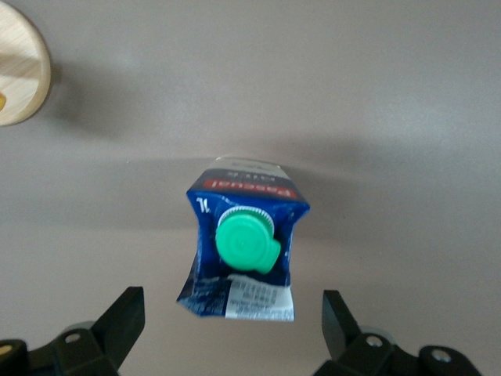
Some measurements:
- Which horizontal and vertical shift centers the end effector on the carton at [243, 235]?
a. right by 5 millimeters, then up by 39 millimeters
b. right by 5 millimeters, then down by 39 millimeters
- a. right by 5 millimeters, then up by 39 millimeters
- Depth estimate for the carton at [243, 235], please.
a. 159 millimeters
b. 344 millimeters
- a. 159 millimeters
